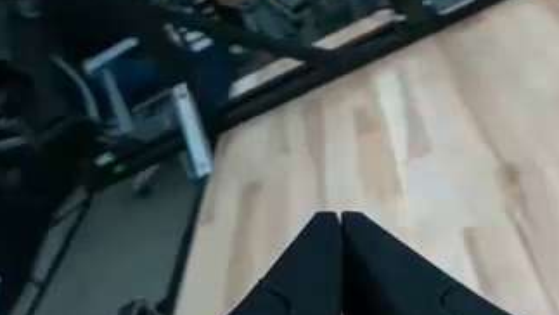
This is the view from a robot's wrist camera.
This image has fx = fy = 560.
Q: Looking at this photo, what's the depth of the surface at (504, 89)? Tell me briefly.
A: About 0.632 meters from the camera.
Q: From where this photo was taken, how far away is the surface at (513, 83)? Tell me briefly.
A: About 0.628 meters from the camera.
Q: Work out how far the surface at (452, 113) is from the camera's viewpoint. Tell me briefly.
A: I'd say 0.648 meters.
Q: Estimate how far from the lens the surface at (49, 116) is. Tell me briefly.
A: That's 0.927 meters.
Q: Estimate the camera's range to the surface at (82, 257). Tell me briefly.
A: Somewhere near 2.792 meters.
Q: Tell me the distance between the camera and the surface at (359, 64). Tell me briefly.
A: Roughly 0.860 meters from the viewpoint.
